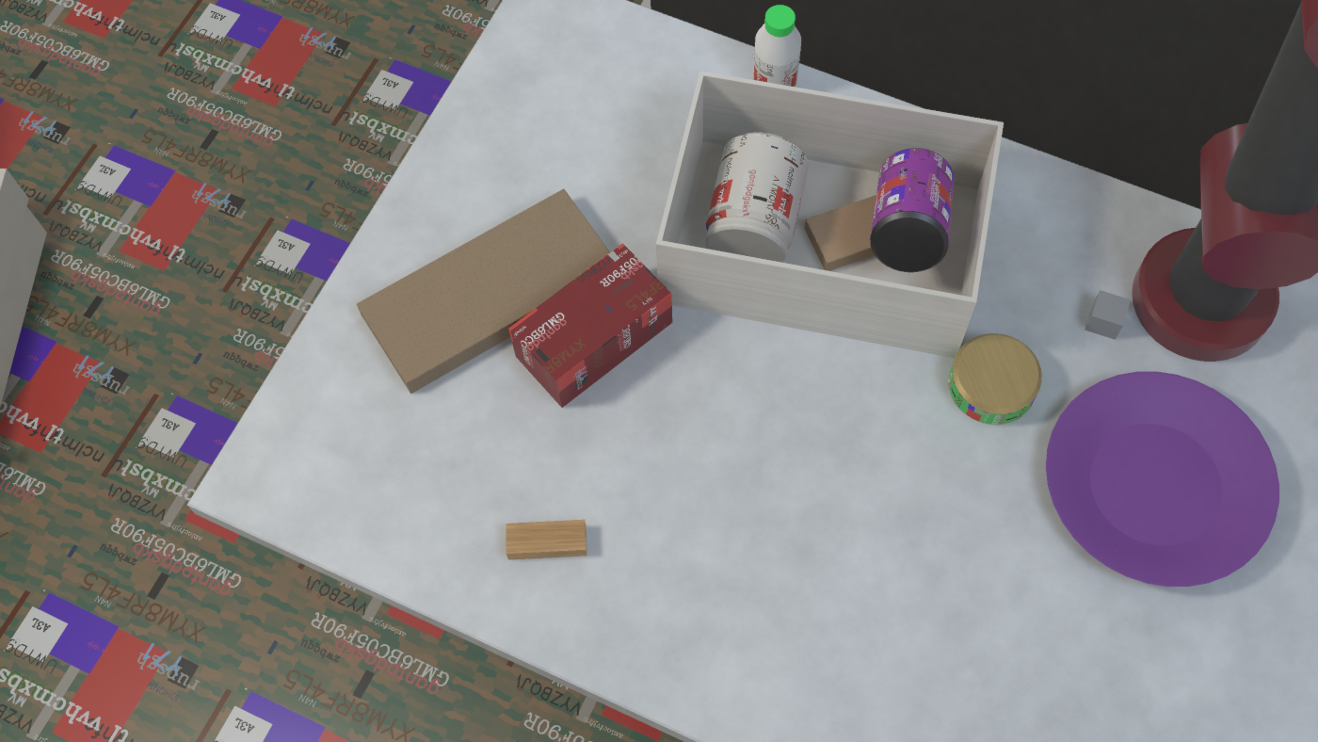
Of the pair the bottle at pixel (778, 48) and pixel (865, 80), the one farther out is pixel (865, 80).
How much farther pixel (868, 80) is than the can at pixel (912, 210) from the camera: 2.5 feet.
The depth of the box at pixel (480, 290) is 5.0 feet.
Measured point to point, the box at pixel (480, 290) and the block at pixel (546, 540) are 0.9 feet apart.
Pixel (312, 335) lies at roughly 5.0 feet from the camera.
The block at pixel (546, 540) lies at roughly 4.6 feet from the camera.
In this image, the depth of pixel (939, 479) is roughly 4.8 feet.
